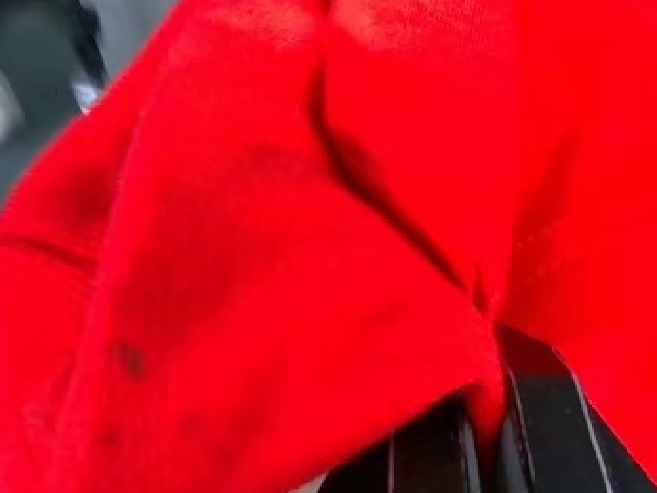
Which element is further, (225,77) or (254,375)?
(225,77)

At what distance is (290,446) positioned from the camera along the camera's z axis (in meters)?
0.06

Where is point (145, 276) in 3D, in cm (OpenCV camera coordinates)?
(-1.7, 0.3, 7.1)

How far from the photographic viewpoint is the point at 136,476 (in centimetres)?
6.2

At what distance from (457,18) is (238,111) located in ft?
0.10

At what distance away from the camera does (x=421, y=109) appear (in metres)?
0.09

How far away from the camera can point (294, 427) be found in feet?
0.20

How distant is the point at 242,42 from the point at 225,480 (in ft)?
0.18

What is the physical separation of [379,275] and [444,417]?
1.4cm

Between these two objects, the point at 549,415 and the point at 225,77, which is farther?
the point at 225,77

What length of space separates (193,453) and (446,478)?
21 millimetres

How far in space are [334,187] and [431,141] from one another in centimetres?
1.4

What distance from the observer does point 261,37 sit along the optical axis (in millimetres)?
96

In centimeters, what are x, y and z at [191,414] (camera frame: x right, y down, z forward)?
(-1.1, 1.4, 6.4)

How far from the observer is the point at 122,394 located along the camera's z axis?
65 millimetres

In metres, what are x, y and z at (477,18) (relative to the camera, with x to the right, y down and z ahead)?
(0.020, -0.030, 0.098)

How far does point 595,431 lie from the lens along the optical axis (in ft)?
0.21

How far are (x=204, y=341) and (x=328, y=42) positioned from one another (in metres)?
0.04

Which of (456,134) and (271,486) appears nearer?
(271,486)

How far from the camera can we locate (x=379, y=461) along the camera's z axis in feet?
0.20

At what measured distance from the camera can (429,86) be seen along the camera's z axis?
0.293 feet
